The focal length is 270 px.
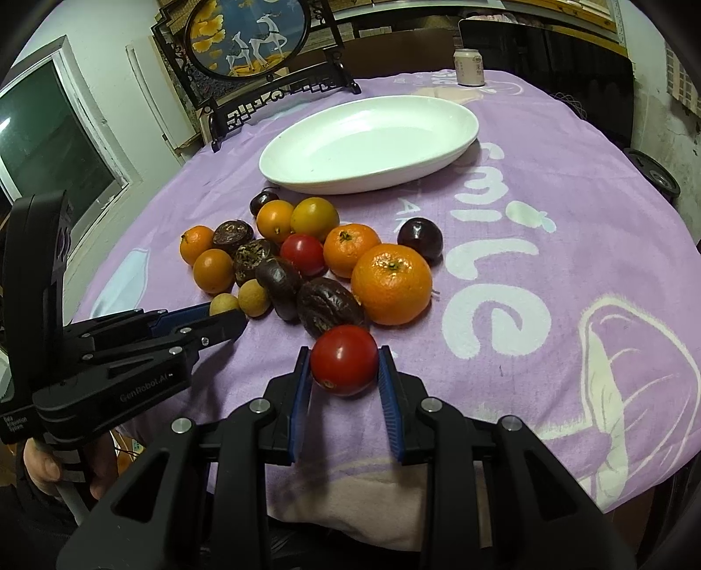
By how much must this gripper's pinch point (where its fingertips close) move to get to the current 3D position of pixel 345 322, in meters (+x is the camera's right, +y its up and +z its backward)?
(-0.002, 0.018, -0.008)

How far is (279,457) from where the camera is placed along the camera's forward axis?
0.061 metres

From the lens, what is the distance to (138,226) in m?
0.409

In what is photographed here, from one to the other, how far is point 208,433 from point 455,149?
0.800ft

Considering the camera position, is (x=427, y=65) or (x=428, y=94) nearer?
(x=428, y=94)

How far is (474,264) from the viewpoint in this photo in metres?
0.163

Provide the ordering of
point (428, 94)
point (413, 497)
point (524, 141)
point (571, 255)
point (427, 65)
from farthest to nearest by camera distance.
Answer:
point (427, 65)
point (428, 94)
point (524, 141)
point (571, 255)
point (413, 497)

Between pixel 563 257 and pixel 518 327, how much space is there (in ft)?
0.226

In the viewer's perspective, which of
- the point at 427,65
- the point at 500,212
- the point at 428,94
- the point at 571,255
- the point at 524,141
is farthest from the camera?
the point at 427,65

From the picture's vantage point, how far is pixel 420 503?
0.087m

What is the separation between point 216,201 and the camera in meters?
0.328

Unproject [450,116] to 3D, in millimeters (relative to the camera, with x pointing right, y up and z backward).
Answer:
(130, 213, -273)

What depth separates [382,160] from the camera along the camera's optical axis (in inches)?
10.44

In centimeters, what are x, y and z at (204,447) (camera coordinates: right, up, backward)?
(-4.0, -4.6, -5.9)

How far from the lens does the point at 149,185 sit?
43.91 inches

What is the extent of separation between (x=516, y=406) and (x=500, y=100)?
484 millimetres

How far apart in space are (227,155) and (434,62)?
1.091m

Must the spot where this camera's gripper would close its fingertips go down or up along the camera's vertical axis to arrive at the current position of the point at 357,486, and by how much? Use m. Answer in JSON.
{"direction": "down", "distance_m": 0.055}

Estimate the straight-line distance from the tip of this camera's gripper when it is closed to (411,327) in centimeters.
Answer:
4.2

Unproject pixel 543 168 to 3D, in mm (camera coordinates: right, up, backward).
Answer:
(199, 120, -200)

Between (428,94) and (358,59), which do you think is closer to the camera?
(428,94)

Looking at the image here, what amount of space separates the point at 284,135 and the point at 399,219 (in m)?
0.240

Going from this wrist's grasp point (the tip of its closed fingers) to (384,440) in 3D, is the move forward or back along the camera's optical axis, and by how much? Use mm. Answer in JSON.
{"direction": "back", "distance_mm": 20}

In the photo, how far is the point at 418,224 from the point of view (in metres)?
0.161

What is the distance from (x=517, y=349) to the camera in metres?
0.120

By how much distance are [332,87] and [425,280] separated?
69.3cm

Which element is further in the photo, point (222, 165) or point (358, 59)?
point (358, 59)
